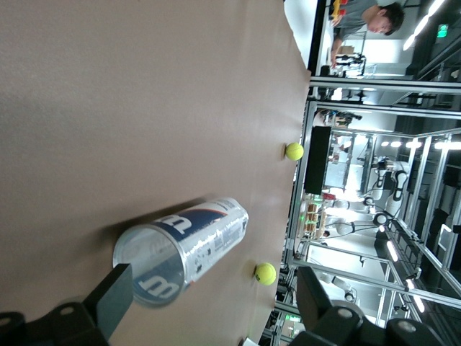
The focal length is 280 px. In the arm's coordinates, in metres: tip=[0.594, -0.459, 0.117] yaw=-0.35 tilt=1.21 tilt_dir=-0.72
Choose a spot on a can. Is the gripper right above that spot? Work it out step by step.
Can: at (171, 250)
Going straight down, the gripper lands at: (66, 236)
Offset right in the picture: about 0.052 m
Offset up in the picture: about -0.037 m
Picture right, in the arm's axes = (cos(yaw), sin(yaw)) = (cos(-0.35), sin(-0.35)) = (0.939, -0.343)
Picture up, in the arm's axes = (-sin(yaw), cos(yaw)) = (0.343, 0.939)
Move = offset right * picture right + offset up * picture up = 0.052 * (0.939, -0.343) + (-0.037) * (0.343, 0.939) = (0.036, -0.053) m
Target = tip + move = (0.594, -0.459) + (0.036, -0.053) = (0.630, -0.512) m
Distance to move = sqrt(0.036^2 + (-0.053)^2) = 0.064 m
Lined up (within 0.02 m)? 0.064 >= 0.02, so no
